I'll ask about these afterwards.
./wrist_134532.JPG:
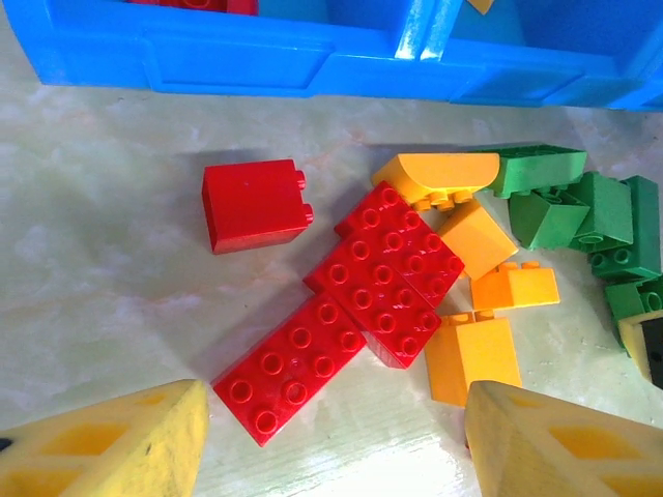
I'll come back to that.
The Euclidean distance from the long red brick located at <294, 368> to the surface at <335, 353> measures 0.019 meters.
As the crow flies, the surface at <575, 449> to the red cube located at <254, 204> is 0.135 meters.
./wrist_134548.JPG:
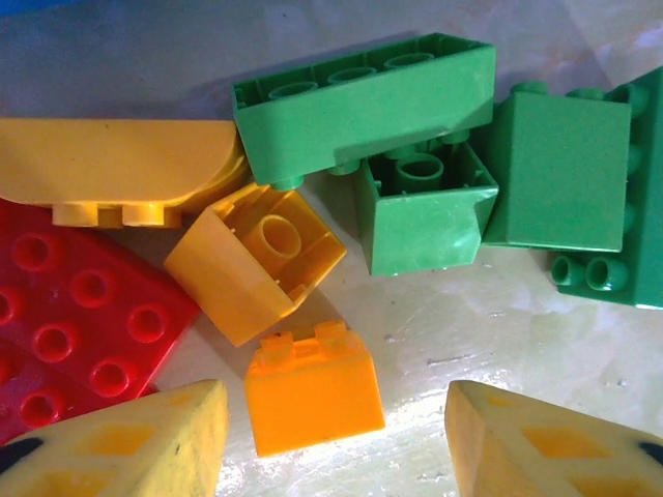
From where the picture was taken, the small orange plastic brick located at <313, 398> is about 0.097 meters away.
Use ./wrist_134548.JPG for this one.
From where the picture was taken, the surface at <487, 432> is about 0.070 meters away.
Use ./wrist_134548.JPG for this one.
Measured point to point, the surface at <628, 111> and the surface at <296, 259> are 0.095 meters apart.
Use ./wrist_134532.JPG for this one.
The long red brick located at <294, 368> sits 0.173 meters from the camera.
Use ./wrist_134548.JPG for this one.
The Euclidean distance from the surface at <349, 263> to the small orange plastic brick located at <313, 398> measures 0.046 meters.
